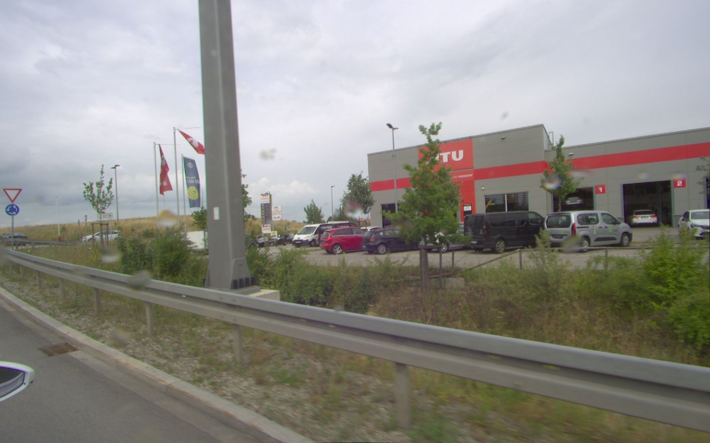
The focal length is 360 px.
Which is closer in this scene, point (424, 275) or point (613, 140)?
point (424, 275)

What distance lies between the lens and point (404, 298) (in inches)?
505

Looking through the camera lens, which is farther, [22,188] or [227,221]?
[22,188]

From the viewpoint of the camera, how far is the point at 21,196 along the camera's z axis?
61.5 feet

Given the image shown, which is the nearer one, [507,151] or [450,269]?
[450,269]

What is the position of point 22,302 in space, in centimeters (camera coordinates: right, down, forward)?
(-643, 137, 700)

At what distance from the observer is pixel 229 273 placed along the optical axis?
624cm

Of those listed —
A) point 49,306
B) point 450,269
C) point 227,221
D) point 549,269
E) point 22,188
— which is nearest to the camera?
point 227,221

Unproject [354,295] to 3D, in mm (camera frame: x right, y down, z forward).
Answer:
(-32, 2310, 12932)

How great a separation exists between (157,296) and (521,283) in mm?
9936

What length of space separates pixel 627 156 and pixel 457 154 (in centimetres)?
1350

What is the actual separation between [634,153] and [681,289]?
25.5 meters

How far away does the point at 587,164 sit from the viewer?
1206 inches

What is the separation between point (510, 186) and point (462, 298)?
24.3 meters

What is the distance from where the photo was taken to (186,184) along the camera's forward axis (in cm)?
2940

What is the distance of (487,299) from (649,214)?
29.6 meters

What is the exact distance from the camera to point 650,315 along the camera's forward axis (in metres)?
9.25

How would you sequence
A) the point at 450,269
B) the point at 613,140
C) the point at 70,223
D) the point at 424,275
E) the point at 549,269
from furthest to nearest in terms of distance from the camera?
the point at 70,223
the point at 613,140
the point at 450,269
the point at 424,275
the point at 549,269

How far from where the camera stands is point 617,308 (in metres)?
8.85

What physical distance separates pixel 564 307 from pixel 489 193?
2551 centimetres

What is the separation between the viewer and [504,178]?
33151mm

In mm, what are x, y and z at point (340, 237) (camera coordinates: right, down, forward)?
(-956, 592, 22824)

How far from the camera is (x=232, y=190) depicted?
20.6 ft
